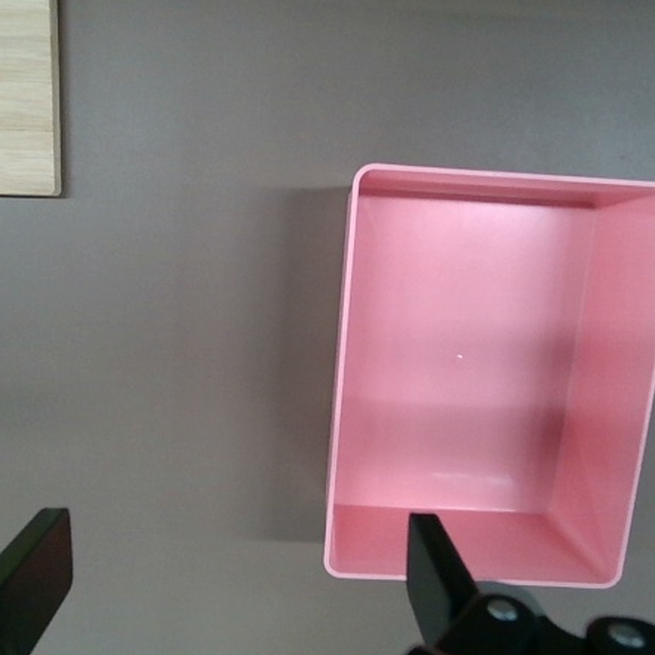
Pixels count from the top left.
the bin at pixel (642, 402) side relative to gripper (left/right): Right.
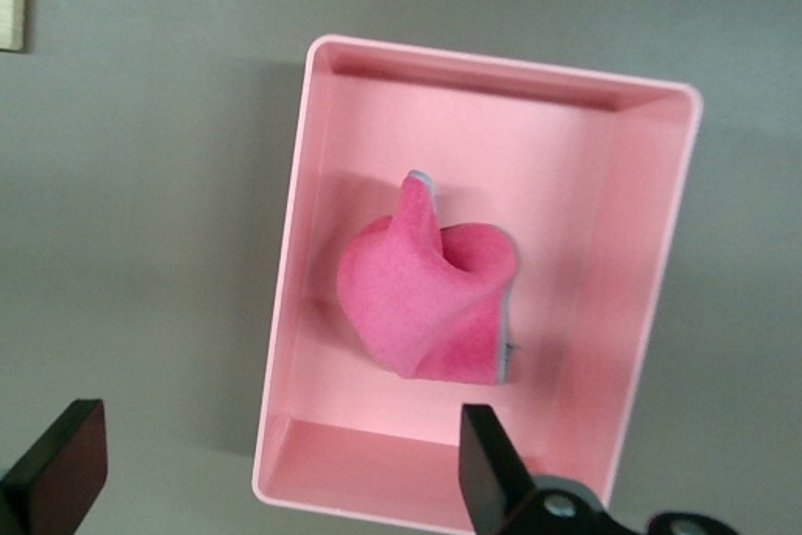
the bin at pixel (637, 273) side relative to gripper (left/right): Right.
